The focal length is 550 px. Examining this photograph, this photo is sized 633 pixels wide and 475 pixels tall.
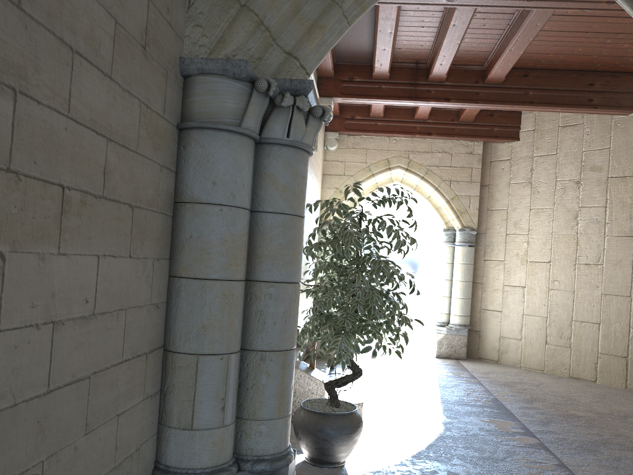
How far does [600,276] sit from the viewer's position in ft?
20.7

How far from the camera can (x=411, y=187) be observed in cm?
757

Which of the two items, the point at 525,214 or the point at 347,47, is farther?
the point at 525,214

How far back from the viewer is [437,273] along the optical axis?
9219 mm

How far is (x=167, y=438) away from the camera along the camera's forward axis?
1.69m

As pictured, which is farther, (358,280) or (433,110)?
(433,110)

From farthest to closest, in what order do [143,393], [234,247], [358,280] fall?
[358,280] > [234,247] > [143,393]

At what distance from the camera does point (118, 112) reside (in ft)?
4.30

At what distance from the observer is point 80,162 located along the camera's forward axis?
115 cm

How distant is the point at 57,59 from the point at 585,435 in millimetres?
4262

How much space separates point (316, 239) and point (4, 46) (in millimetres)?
6308

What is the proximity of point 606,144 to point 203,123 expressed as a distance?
6045 millimetres

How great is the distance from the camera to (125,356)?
144 cm

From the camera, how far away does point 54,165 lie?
1057 mm

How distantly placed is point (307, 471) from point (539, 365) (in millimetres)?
4751

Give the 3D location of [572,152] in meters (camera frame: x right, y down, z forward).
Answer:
(3.10, -1.34, 6.64)

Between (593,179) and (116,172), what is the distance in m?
6.38

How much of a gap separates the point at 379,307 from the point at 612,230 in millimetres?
4348

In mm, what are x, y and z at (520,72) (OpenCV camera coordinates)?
(2137, -1990, 5729)

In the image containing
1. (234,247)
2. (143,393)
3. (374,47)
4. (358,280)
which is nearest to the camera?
(143,393)

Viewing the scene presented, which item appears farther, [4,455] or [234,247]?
[234,247]

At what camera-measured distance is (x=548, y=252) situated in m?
6.80

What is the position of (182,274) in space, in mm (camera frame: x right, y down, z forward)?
(-412, 37, 1687)
